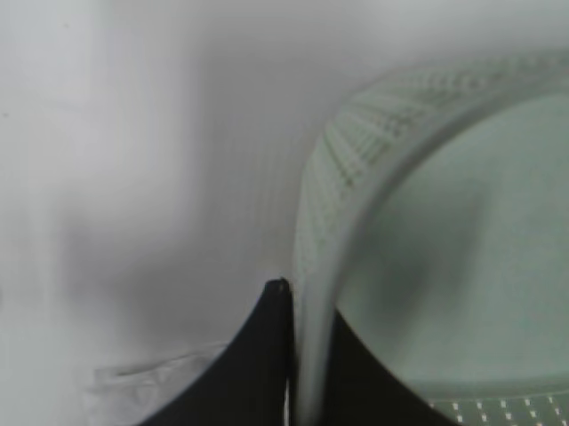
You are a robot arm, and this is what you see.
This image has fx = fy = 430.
Seen from the camera, which is farther off, the surface at x=379, y=376 or the surface at x=230, y=327?
=> surface at x=230, y=327
Seen from the camera, which is farther off, the surface at x=461, y=286 or the surface at x=32, y=157?
=> surface at x=461, y=286
Seen from the camera, which is farther off, the surface at x=278, y=105 or the surface at x=468, y=286?
=> surface at x=468, y=286
Report the depth value at the surface at x=486, y=152. (in centimeters) Leave out the unit.
=> 14.5
